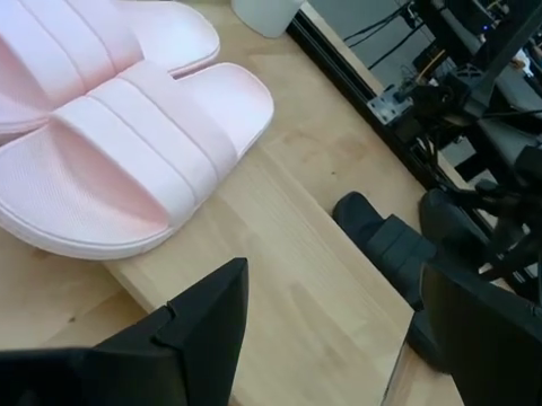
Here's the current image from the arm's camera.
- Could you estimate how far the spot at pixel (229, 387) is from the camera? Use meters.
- Roughly 0.088 m.
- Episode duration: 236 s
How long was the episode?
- The episode lasted 236 s.
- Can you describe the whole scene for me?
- A pair of pale pink slides sits on a light wooden board, with black slides lower down on the right. Dark gripper fingers show along the bottom edge. Black robot-like hardware and cables are visible at the top right.
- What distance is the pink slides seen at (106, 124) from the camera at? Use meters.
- The pink slides seen at (106, 124) sits about 0.223 m away.
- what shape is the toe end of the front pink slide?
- The toe end is rounded.
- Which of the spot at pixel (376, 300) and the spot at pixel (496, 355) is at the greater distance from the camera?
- It's the spot at pixel (376, 300).
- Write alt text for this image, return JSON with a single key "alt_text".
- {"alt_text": "Wrist camera view of footwear on light wooden surfaces, with dark gripper fingers in the foreground"}
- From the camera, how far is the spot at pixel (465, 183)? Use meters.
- Looks like 0.729 m.
